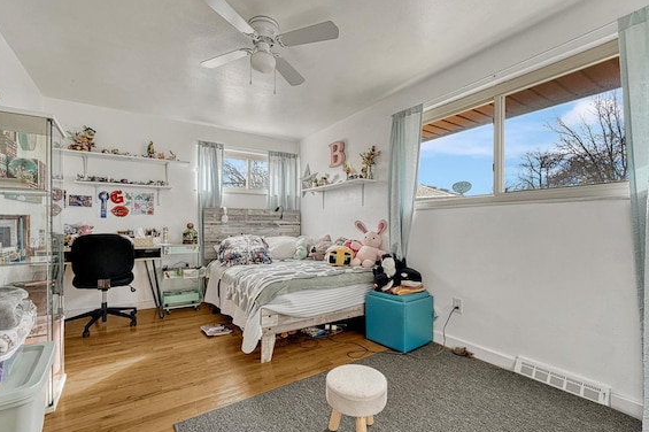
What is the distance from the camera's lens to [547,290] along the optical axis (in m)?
2.08

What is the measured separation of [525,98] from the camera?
7.71 feet

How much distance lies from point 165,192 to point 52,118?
7.52ft

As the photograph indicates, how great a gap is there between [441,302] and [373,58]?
2.27 m

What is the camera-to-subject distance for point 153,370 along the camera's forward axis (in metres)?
2.18

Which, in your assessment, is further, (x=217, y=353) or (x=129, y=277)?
(x=129, y=277)

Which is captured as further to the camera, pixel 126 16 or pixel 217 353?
pixel 217 353

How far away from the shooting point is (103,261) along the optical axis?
9.74 ft

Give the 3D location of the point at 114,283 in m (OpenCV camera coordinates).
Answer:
(-2.23, 0.72, 3.07)

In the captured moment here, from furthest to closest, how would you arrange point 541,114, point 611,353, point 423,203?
1. point 423,203
2. point 541,114
3. point 611,353

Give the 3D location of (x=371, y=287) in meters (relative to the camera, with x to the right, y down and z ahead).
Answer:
(0.47, 0.72, 2.92)

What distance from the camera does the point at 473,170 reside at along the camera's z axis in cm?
264

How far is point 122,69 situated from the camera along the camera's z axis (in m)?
2.72

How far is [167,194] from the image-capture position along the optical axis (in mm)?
3961

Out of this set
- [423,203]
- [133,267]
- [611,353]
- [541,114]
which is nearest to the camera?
[611,353]

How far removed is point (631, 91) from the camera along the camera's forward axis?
1.72 meters

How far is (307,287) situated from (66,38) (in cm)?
272

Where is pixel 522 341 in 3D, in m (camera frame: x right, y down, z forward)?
(1.46, 0.93, 2.19)

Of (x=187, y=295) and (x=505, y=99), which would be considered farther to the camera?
(x=187, y=295)

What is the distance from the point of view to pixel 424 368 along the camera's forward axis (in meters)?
2.25

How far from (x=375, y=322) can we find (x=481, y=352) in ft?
2.89

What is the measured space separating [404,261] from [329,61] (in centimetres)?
199

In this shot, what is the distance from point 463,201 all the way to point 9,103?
385cm
